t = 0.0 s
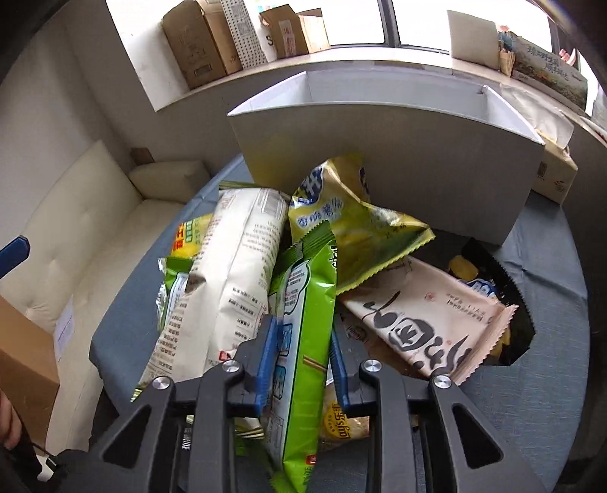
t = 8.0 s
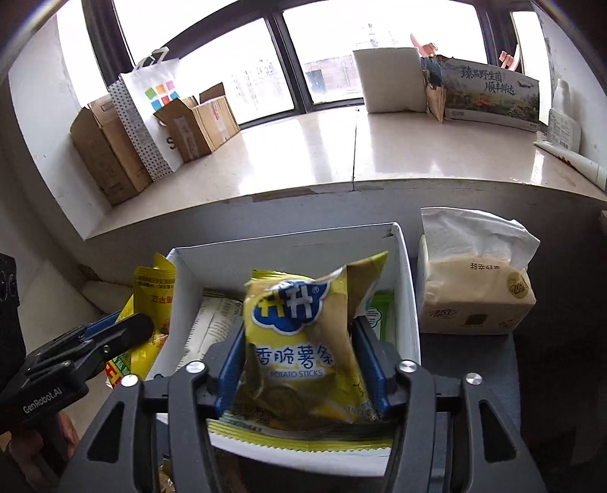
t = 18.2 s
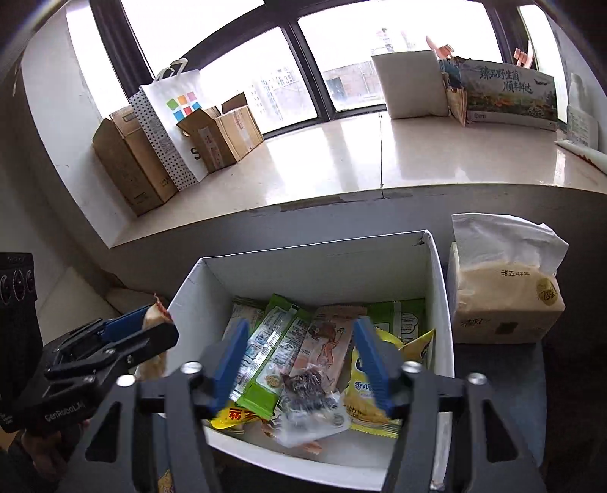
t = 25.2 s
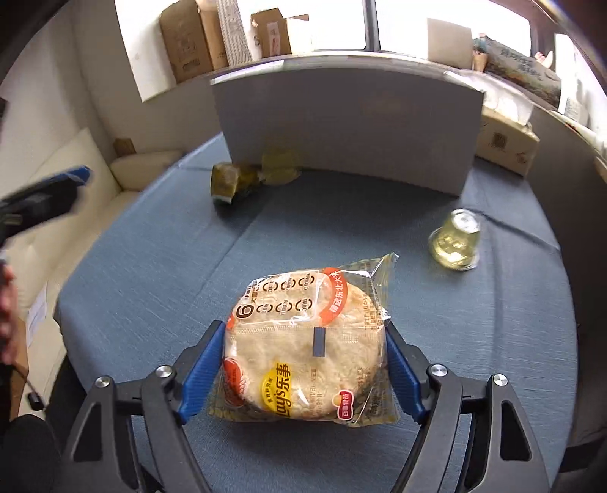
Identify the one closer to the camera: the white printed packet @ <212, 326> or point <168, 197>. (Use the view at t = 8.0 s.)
the white printed packet @ <212, 326>
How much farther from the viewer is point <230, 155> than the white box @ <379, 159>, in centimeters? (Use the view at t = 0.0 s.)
48.5 centimeters
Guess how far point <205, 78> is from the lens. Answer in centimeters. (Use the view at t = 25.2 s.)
45.3 centimeters
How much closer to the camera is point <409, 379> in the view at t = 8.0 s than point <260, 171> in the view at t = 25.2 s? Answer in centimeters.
18.9 centimeters
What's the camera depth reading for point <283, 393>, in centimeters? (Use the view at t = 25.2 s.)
8.2 centimeters
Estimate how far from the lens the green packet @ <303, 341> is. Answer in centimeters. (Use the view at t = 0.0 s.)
9.2 centimeters
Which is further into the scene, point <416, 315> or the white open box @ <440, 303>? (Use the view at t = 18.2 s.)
point <416, 315>
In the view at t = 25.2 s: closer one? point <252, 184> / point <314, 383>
point <314, 383>
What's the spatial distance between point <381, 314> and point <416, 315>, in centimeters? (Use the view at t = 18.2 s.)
4.3 centimeters
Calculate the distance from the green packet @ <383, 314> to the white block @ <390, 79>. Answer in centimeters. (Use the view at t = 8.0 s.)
53.2 centimeters
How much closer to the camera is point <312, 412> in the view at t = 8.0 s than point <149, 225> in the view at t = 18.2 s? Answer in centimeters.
47.6 centimeters
